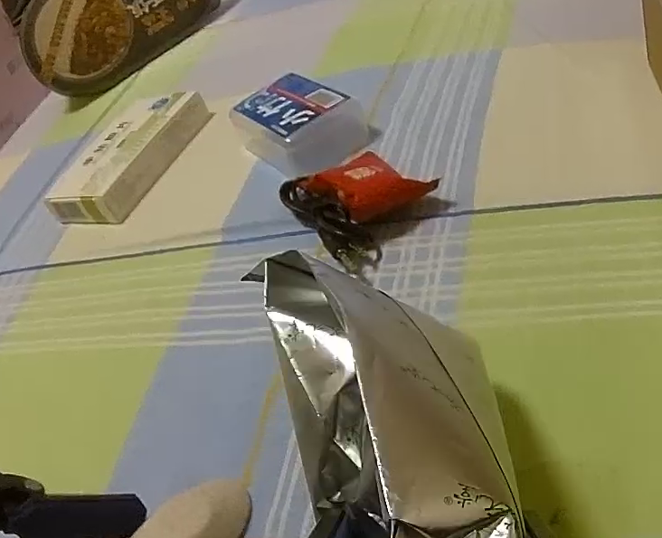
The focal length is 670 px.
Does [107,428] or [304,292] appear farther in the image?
[107,428]

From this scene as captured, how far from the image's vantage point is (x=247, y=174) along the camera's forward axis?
1.406 feet

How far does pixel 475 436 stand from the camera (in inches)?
4.49

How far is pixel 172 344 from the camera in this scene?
0.335 m

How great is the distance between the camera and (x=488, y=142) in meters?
0.369

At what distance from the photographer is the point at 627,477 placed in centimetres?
20.3

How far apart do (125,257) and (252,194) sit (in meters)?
0.088

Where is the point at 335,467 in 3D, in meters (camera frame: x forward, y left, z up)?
(0.124, -0.001, -0.037)

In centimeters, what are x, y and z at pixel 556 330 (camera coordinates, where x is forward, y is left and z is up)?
(26.0, -9.0, -2.4)

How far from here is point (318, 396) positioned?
0.448ft

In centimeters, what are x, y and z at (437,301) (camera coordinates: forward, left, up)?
(29.4, -4.6, -1.4)

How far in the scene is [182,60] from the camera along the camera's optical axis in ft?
2.070

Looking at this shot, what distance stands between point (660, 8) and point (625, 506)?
0.816ft

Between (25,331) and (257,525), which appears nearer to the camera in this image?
(257,525)

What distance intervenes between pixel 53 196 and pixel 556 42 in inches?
14.36

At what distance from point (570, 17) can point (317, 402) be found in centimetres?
42.2

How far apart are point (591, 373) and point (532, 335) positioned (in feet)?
0.103

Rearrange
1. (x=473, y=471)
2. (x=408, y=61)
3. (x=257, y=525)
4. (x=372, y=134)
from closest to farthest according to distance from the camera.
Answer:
(x=473, y=471) < (x=257, y=525) < (x=372, y=134) < (x=408, y=61)

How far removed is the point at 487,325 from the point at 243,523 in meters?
0.126

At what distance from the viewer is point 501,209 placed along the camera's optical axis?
1.065 feet

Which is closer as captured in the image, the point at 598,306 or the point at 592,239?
the point at 598,306

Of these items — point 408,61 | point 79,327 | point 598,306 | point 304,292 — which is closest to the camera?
point 304,292

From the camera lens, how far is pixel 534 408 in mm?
237
